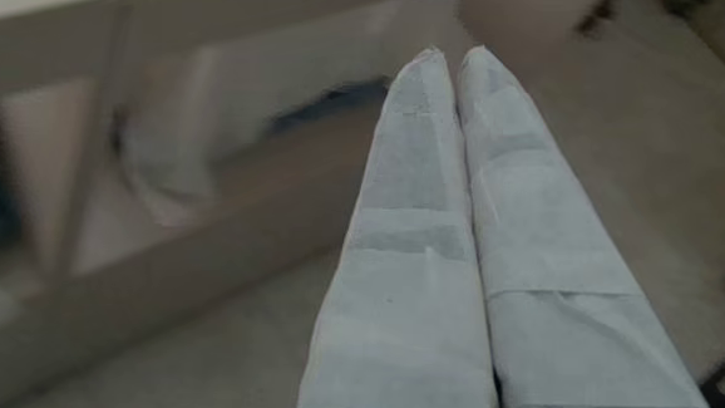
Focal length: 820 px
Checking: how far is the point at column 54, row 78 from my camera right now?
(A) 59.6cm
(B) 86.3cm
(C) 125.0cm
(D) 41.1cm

(A) 59.6cm

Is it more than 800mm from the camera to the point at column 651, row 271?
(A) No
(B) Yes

(B) Yes

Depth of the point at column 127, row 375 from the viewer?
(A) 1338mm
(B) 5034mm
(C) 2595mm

(A) 1338mm

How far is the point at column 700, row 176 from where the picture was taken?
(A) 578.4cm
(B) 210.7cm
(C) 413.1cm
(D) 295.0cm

(B) 210.7cm

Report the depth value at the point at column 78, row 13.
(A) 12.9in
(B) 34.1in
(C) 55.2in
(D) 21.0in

(D) 21.0in

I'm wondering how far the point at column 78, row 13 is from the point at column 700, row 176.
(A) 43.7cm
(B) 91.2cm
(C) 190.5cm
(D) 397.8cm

(C) 190.5cm

